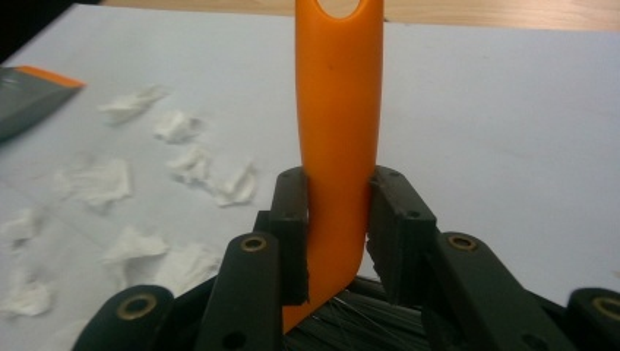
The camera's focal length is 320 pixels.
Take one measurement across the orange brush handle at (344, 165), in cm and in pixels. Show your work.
Real size ≈ 2.1 cm
Endpoints: (303, 164), (373, 167)
Size in pixels = √((373 − 303)² + (167 − 164)²) = 70 px
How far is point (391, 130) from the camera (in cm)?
23.9
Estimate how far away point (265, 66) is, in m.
0.322
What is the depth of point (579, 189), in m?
0.181
